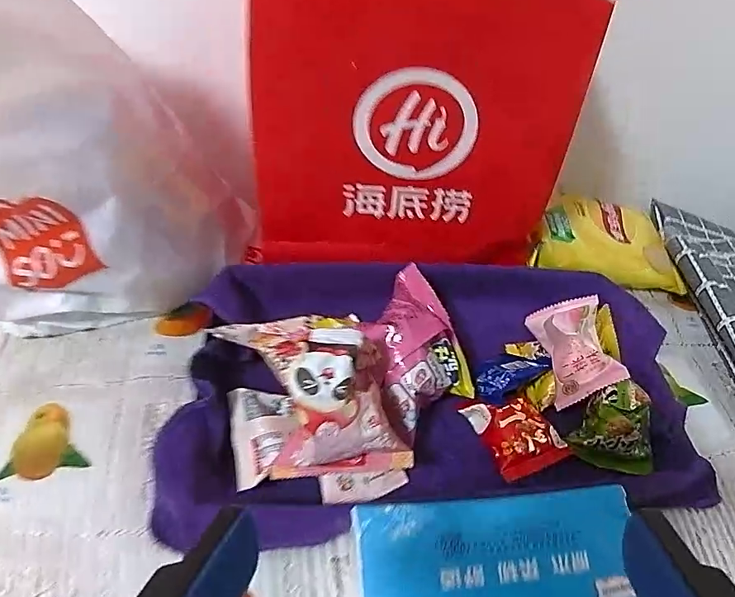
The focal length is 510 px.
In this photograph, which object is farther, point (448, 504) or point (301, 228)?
point (301, 228)

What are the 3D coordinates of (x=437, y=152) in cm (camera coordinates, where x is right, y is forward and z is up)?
(4.7, 35.3, 10.6)

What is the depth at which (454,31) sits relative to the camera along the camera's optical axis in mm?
290

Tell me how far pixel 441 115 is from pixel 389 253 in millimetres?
126

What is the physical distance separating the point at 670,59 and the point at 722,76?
81mm

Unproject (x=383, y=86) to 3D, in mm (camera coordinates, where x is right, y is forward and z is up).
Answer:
(7, 319, 142)

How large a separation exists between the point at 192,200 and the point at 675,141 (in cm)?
51.3

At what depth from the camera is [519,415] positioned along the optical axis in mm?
321

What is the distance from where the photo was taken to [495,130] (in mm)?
341

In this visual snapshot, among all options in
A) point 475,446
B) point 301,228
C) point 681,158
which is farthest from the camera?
point 681,158

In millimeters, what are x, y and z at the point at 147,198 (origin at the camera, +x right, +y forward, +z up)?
(-155, 330, 74)

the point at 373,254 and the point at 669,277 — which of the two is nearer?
the point at 373,254

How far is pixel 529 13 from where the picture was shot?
10.87 inches

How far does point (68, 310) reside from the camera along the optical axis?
0.36 m

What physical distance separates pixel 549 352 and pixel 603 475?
0.10 meters

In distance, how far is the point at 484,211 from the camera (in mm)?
388

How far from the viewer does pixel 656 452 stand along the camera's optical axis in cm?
31.2

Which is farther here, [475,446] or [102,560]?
[475,446]

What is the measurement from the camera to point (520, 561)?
21.6cm

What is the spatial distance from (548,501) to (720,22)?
0.52m

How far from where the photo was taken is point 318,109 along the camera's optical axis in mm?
328

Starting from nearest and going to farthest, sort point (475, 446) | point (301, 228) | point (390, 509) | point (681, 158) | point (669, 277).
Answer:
1. point (390, 509)
2. point (475, 446)
3. point (301, 228)
4. point (669, 277)
5. point (681, 158)

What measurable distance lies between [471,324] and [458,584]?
0.24 meters
